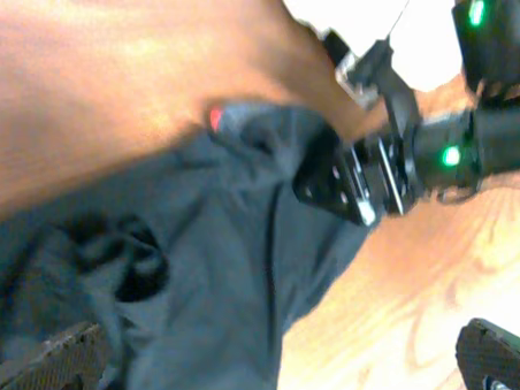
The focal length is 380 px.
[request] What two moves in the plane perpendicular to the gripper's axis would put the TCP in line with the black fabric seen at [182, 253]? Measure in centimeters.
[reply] Go 8.2 cm to the left and 9.6 cm down.
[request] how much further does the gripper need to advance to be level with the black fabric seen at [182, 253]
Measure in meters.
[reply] About 0.186 m, forward only.
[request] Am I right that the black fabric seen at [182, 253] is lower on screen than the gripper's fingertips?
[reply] No.
